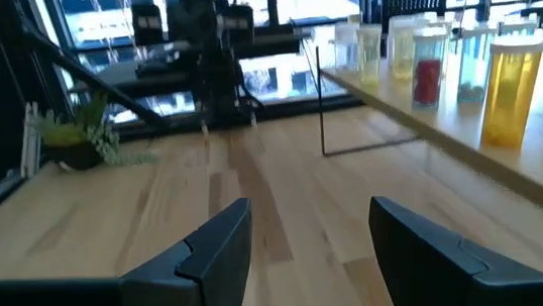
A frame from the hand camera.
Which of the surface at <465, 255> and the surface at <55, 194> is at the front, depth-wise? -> the surface at <465, 255>
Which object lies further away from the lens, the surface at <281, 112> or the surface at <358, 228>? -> the surface at <281, 112>
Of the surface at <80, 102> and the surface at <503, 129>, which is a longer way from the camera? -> the surface at <80, 102>
